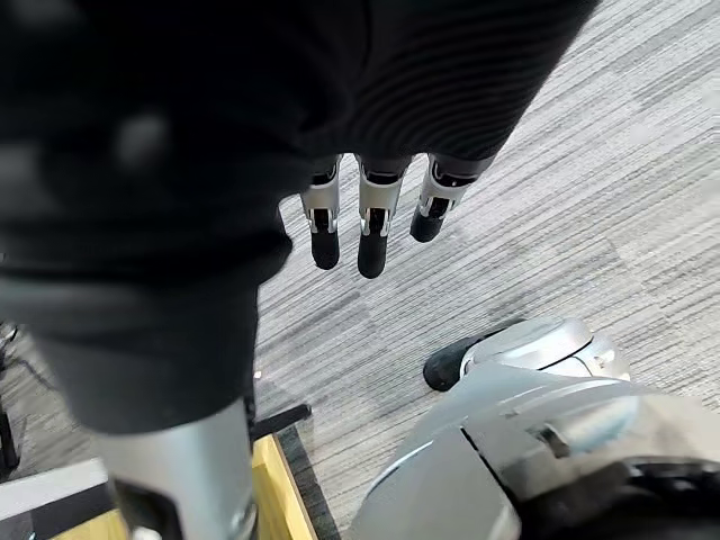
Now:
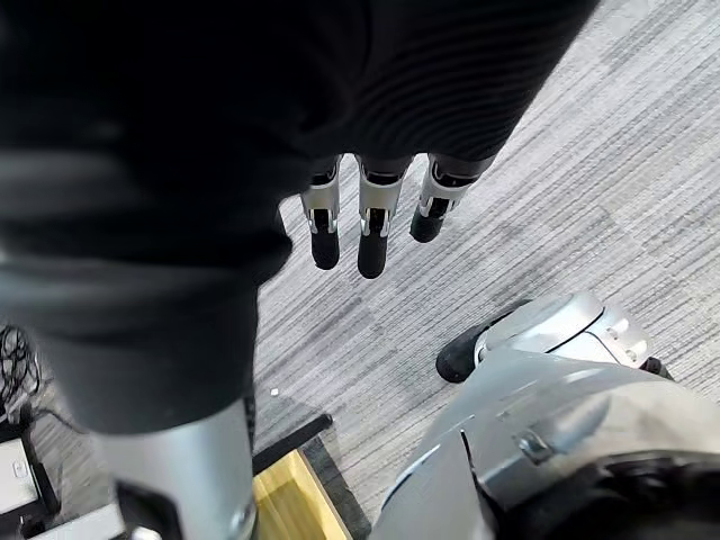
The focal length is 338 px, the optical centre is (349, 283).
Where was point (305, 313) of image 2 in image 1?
[300, 300]
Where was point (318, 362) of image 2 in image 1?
[306, 351]
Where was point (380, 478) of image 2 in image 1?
[351, 476]
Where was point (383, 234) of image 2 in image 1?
on the gripper
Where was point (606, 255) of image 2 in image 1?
[606, 288]
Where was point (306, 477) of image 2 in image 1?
[277, 464]
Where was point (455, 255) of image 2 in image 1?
[459, 265]
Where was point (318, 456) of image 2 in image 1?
[292, 445]
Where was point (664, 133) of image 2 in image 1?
[681, 178]
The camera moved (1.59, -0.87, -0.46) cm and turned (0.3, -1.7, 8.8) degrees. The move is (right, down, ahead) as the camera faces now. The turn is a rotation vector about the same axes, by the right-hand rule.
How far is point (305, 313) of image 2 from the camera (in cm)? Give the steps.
Same point in image 1: (300, 300)
Lens distortion: small
Without the rotation = (300, 300) rotated by (-0.3, 1.7, -8.8) degrees = (313, 308)
Disparity in x = 313 - 305 = 8 px, too small to triangulate
Estimated depth ≈ 63.8 cm
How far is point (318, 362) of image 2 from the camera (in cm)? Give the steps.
Same point in image 1: (306, 351)
Lens distortion: small
Without the rotation = (306, 351) rotated by (-0.3, 1.7, -8.8) degrees = (327, 358)
Disparity in x = 327 - 318 = 9 px, too small to triangulate
Estimated depth ≈ 62.3 cm
